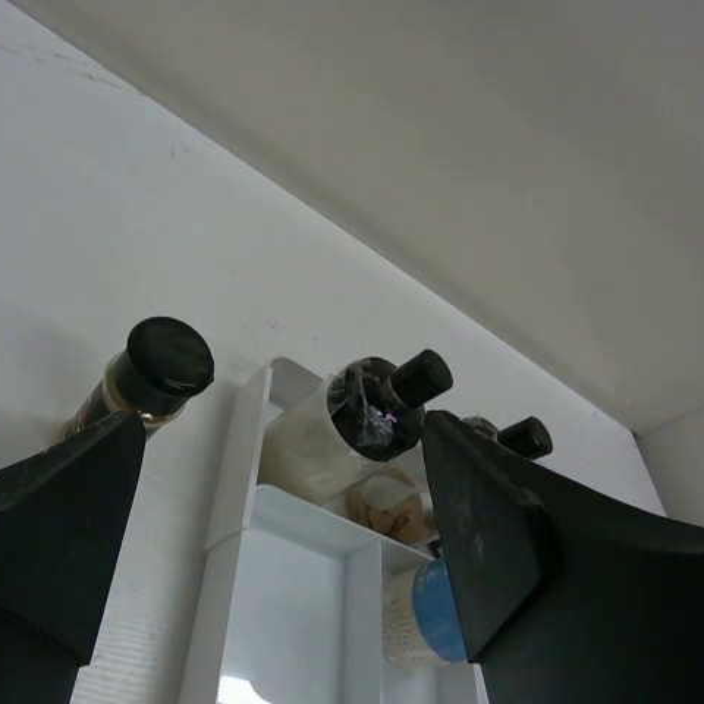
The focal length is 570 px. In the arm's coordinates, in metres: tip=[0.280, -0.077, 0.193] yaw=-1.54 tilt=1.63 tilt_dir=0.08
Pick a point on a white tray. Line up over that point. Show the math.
White tray: pixel (288, 619)
Where the gripper would land: (40, 620)
Error right in the picture ≈ 0.134 m
Error up in the picture ≈ 0.028 m
Picture right, in the arm's axes = (cos(yaw), sin(yaw)) = (cos(-1.54), sin(-1.54)) = (0.031, -1.000)
Picture up, in the arm's axes = (-sin(yaw), cos(yaw)) = (1.000, 0.031)
Move = error right × picture right + error up × picture up = 0.134 × (0.031, -1.000) + 0.028 × (1.000, 0.031) = (0.032, -0.133) m
Target = tip + move = (0.280, -0.077) + (0.032, -0.133) = (0.312, -0.210) m
Distance to move = √(0.032² + (-0.133)²) = 0.137 m
Lined up already (within 0.02 m)? 0.137 ≥ 0.02, so no
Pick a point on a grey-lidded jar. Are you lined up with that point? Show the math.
Grey-lidded jar: pixel (165, 367)
Where the gripper would land: (40, 620)
Error right in the picture ≈ -0.006 m, ignoring height (the point only appears right of the landing spot because of the viewpoint)
Error up in the picture ≈ 0.073 m
Picture right, in the arm's axes = (cos(yaw), sin(yaw)) = (cos(-1.54), sin(-1.54)) = (0.031, -1.000)
Picture up, in the arm's axes = (-sin(yaw), cos(yaw)) = (1.000, 0.031)
Move = error right × picture right + error up × picture up = -0.006 × (0.031, -1.000) + 0.073 × (1.000, 0.031) = (0.073, 0.008) m
Target = tip + move = (0.280, -0.077) + (0.073, 0.008) = (0.353, -0.069) m
Distance to move = √(0.073² + 0.008²) = 0.073 m
Lined up (within 0.02 m)? 0.073 ≥ 0.02, so no
